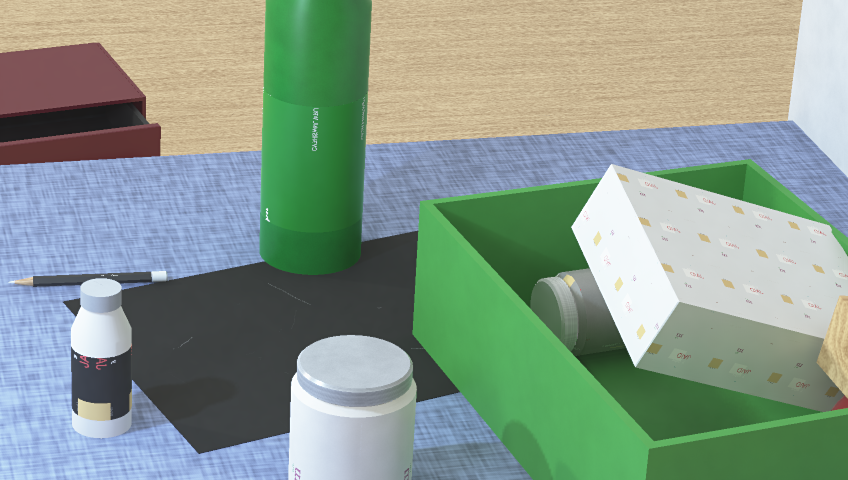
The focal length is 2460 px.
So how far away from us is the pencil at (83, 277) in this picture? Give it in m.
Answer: 2.05m
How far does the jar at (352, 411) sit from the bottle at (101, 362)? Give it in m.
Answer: 0.21m
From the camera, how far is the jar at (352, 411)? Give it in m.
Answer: 1.71m
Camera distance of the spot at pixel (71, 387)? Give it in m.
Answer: 1.84m
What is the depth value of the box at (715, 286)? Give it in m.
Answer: 1.78m
